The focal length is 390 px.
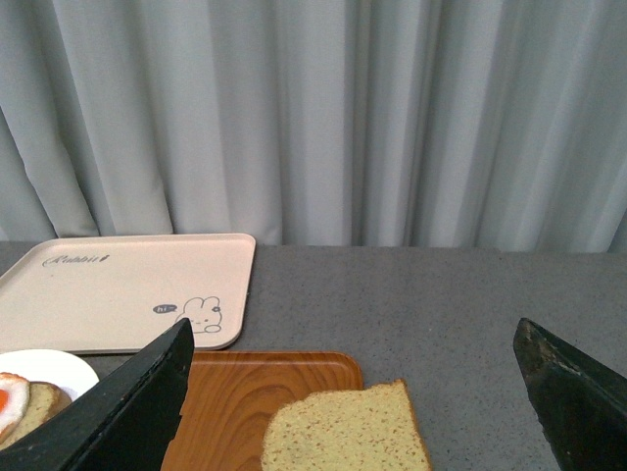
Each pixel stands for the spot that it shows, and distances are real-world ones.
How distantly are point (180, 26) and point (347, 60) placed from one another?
22.8cm

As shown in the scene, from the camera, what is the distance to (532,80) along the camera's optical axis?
56.6 centimetres

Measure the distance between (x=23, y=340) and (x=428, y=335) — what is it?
0.52 metres

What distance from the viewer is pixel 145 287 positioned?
584 millimetres

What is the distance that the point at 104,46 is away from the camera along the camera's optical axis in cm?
51.3

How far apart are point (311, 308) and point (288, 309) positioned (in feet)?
0.10

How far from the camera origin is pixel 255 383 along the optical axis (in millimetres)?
431

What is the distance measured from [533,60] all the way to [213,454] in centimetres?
64.5

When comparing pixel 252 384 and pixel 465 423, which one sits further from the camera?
pixel 252 384

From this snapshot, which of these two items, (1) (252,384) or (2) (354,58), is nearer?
(1) (252,384)

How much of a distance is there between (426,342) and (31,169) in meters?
0.63

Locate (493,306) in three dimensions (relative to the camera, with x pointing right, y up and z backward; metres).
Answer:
(0.250, -0.092, -0.541)

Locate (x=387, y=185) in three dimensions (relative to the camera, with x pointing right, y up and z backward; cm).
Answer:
(12.1, 8.9, -64.2)

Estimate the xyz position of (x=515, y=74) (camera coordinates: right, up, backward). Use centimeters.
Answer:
(29.9, 24.6, -57.3)

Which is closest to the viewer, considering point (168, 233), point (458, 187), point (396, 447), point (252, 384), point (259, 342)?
point (396, 447)

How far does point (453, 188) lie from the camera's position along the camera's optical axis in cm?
64.0

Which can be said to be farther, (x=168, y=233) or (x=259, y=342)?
(x=168, y=233)

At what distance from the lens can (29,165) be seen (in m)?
0.59

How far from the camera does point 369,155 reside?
0.64 meters

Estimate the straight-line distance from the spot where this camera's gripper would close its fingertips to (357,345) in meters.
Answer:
0.40

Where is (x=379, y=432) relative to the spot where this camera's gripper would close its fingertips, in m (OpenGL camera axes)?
(0.051, -0.149, -0.247)

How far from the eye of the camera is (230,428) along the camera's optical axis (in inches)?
15.16

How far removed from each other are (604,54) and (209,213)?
2.092ft

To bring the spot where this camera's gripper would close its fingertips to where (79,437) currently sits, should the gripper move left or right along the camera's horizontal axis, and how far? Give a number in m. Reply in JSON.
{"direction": "left", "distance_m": 0.045}

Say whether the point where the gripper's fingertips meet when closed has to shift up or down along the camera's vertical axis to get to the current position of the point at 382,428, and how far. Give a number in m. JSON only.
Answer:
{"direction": "down", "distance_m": 0.147}

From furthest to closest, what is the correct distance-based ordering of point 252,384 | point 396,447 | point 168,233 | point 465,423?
1. point 168,233
2. point 252,384
3. point 465,423
4. point 396,447

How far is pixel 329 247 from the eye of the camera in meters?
0.69
